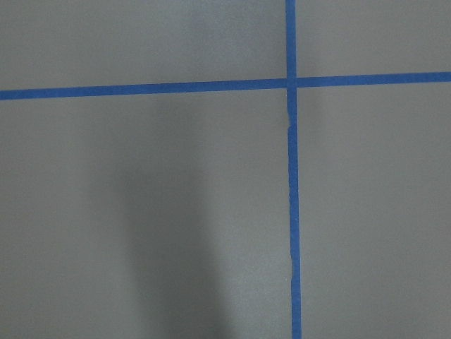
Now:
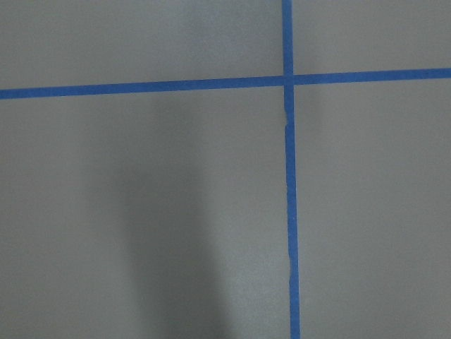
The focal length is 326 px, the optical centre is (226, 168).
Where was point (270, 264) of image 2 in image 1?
[272, 264]
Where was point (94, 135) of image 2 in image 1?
[98, 135]
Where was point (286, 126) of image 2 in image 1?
[289, 128]
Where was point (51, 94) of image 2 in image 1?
[57, 95]
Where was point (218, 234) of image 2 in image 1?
[220, 234]
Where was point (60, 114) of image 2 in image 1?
[66, 115]
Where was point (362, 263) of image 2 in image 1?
[363, 264]
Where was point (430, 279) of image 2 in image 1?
[431, 280]
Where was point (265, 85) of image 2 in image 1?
[268, 87]
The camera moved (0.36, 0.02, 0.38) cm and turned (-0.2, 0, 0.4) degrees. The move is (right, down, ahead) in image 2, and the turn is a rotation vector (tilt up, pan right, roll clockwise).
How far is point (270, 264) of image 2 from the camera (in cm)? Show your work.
Same point in image 1: (272, 264)
Lens distortion: small
Corrected for the turn = (272, 264) rotated by (0.2, 0, -0.4) degrees = (273, 262)
Parallax in x = 273 − 270 = 3 px, too small to triangulate
Depth ≈ 34.5 cm
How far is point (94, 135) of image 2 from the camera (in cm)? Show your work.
Same point in image 1: (98, 135)
Lens distortion: small
Corrected for the turn = (98, 135) rotated by (0.2, 0, -0.4) degrees = (98, 135)
Parallax in x = 98 − 94 = 4 px, too small to triangulate
Depth ≈ 34.3 cm
